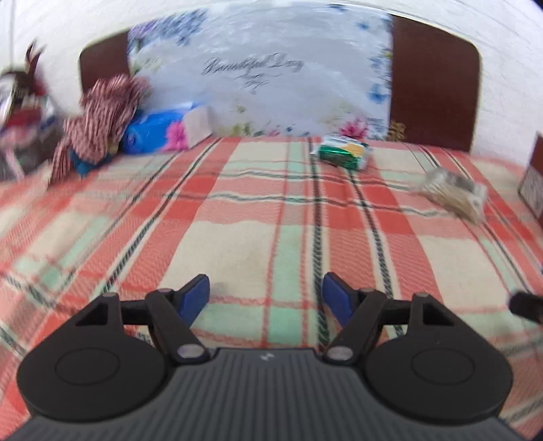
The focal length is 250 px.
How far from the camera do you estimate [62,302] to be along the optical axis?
0.139m

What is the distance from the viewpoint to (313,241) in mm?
194

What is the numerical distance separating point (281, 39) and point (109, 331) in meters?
0.438

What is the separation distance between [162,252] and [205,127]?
30.0 centimetres

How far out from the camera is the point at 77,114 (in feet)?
1.509

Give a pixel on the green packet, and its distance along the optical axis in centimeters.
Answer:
(343, 152), 28.8 centimeters

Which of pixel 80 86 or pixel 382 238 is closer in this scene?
pixel 382 238

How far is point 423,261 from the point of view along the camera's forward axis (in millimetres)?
168

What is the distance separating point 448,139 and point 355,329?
19.45 inches

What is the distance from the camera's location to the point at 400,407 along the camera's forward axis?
0.121 feet

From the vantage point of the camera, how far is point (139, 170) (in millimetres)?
321

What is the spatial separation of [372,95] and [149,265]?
41.7 cm

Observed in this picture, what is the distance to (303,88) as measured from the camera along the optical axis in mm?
383

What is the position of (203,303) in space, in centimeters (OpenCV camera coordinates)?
(-3.4, 4.7, 13.4)

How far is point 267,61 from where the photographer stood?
36.5 cm

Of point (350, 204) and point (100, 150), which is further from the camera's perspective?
point (100, 150)

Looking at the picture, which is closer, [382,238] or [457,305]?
[457,305]

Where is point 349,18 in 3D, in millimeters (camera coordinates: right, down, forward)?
(141, -330, 302)
